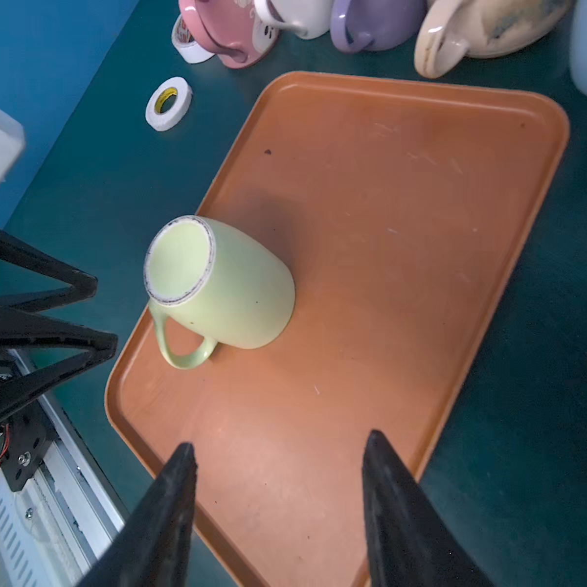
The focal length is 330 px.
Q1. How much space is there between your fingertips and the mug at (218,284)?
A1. The gap from the gripper tips to the mug at (218,284) is around 13.6 centimeters.

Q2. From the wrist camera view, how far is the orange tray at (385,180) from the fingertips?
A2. The orange tray at (385,180) lies roughly 24.4 centimeters from the fingertips.

